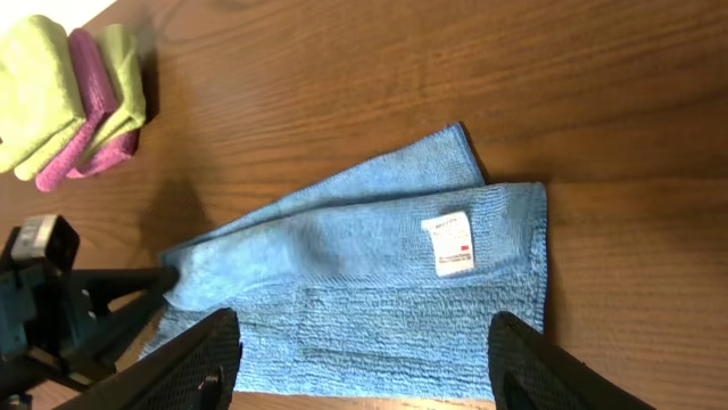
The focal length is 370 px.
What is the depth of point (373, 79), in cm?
25.6
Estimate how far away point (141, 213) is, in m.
0.39
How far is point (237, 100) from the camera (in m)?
0.33
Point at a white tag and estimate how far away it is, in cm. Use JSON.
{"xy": [448, 244], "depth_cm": 19.9}
